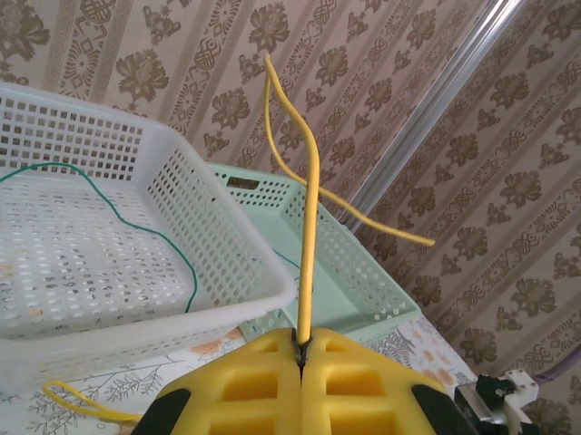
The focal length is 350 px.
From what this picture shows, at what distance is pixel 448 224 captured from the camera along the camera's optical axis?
73.3 cm

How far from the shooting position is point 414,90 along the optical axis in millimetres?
746

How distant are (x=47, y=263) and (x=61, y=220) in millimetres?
71

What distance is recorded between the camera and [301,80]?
1.967 feet

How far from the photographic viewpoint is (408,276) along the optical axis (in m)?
0.788

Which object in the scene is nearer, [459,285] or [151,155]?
[151,155]

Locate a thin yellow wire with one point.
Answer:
(309, 227)

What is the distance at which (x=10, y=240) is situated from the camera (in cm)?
34.7

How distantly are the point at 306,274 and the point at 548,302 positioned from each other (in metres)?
0.680

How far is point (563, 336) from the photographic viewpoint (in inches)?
22.39

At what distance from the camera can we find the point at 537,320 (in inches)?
23.49

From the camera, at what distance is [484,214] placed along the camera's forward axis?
0.683 meters

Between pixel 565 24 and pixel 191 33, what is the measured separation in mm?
646

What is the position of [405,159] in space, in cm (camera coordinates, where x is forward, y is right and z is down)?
(82.3, 26.0, -13.8)

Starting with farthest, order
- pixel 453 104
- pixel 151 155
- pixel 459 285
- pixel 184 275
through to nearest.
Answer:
pixel 453 104
pixel 459 285
pixel 151 155
pixel 184 275

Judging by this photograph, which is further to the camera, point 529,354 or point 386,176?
point 386,176

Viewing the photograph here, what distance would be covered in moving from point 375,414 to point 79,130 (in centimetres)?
50.0

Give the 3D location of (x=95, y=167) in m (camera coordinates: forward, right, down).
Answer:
(0.473, -0.267, -0.069)
